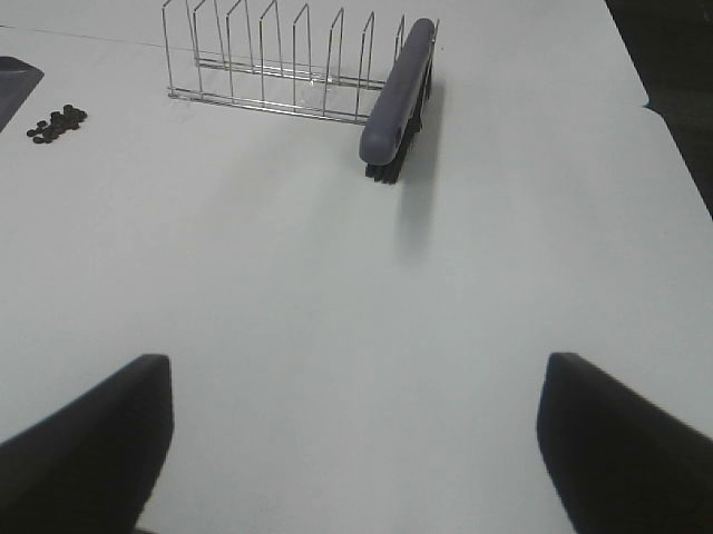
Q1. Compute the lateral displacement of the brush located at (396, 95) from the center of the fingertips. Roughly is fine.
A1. right by 4 centimetres

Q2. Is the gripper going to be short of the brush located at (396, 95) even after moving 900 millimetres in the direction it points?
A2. no

